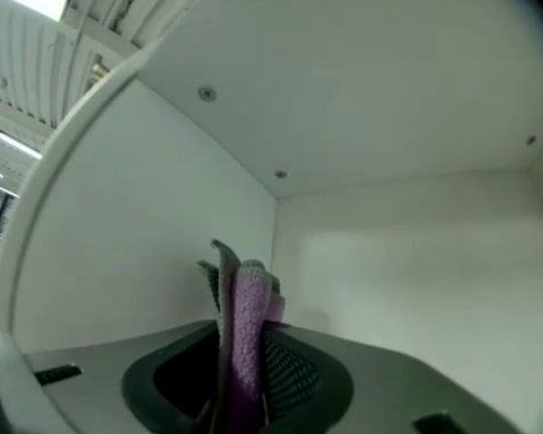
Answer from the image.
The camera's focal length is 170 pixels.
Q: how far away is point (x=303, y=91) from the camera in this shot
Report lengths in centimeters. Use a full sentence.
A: Along the camera's viewing axis, point (x=303, y=91) is 12.5 centimeters out.
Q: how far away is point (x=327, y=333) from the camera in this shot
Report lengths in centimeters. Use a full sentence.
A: Along the camera's viewing axis, point (x=327, y=333) is 16.6 centimeters out.
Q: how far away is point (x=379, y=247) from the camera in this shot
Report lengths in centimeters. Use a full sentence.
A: Along the camera's viewing axis, point (x=379, y=247) is 17.9 centimeters out.
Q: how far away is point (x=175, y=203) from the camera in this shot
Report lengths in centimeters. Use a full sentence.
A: Along the camera's viewing axis, point (x=175, y=203) is 12.3 centimeters out.
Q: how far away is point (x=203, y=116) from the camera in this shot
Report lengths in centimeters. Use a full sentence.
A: Along the camera's viewing axis, point (x=203, y=116) is 14.6 centimeters out.
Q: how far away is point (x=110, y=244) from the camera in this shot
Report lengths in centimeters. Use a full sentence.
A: Along the camera's viewing axis, point (x=110, y=244) is 7.5 centimeters out.
